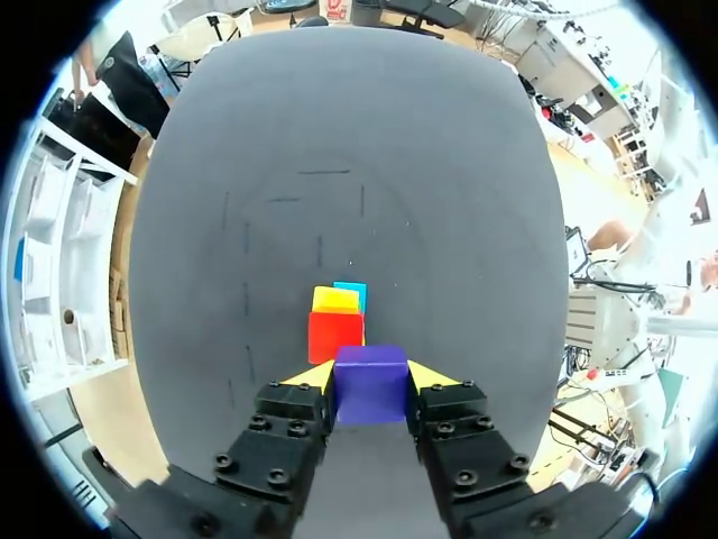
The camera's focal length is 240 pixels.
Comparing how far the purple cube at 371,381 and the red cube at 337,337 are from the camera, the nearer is the purple cube.
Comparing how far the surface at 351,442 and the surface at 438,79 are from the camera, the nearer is the surface at 351,442.
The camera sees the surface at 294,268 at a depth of twenty-four centimetres.
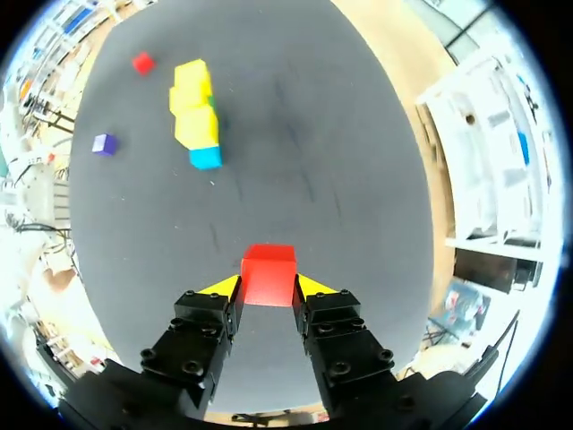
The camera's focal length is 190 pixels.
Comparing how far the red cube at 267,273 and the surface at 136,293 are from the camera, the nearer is the red cube at 267,273.
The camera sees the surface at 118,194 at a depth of twenty-two centimetres.
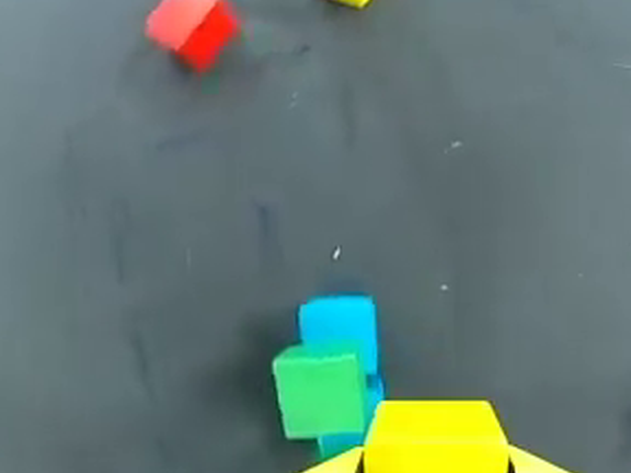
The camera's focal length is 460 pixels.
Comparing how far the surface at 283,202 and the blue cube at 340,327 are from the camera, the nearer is the blue cube at 340,327.
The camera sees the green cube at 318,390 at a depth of sixteen centimetres.
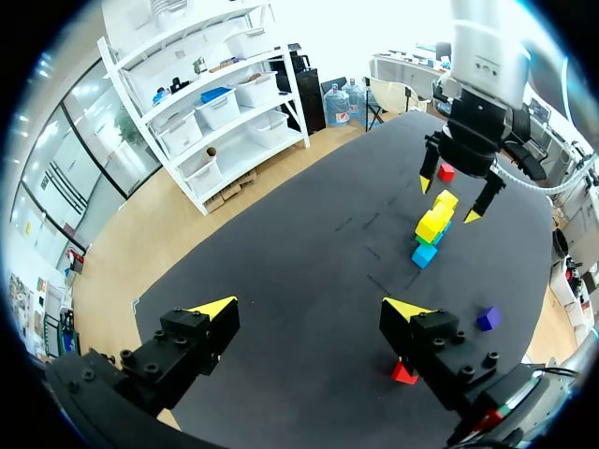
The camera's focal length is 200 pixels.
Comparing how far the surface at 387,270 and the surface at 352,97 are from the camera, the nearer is the surface at 387,270.
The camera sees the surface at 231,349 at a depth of twenty-seven centimetres.
